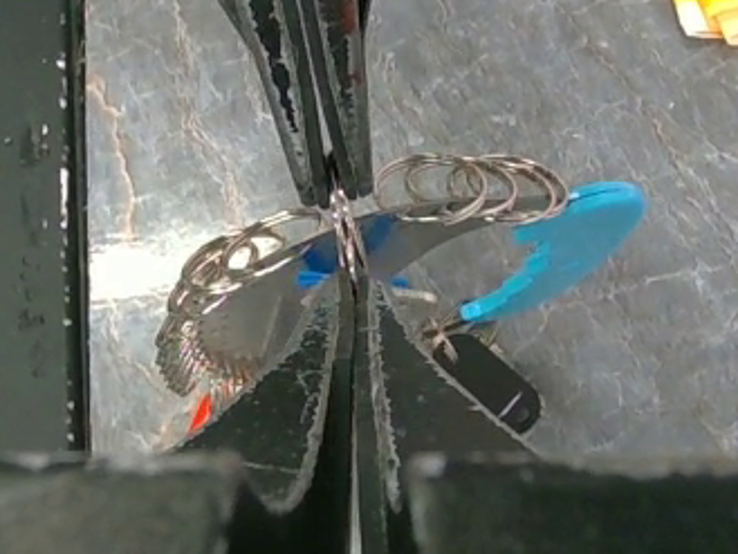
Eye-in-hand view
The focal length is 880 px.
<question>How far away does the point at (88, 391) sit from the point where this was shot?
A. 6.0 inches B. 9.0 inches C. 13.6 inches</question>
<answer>C. 13.6 inches</answer>
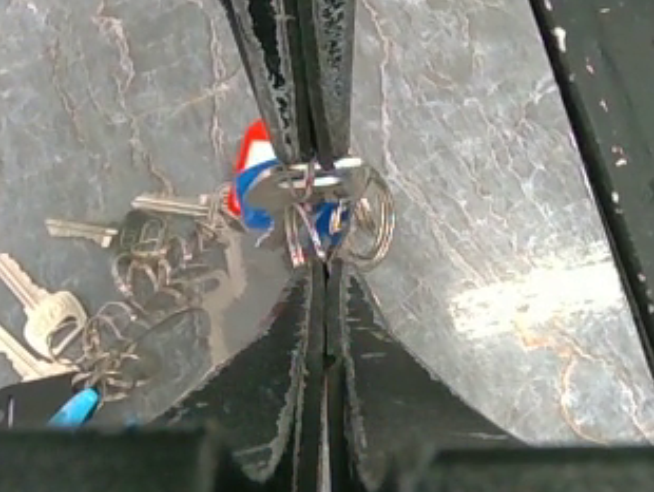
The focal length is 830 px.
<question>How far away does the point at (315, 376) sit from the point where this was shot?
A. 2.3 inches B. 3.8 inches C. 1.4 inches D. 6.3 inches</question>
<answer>B. 3.8 inches</answer>
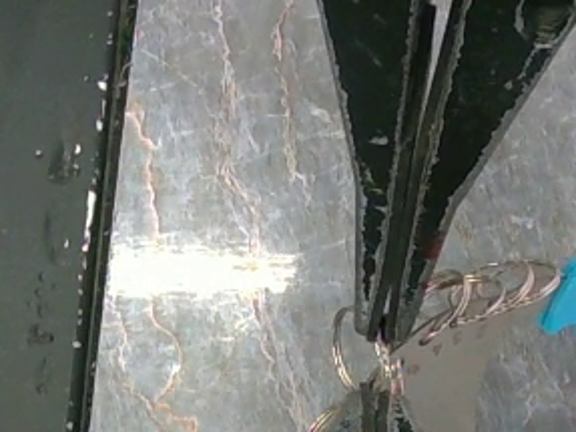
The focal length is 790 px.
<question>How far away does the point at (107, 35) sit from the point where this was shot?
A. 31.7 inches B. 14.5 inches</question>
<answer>B. 14.5 inches</answer>
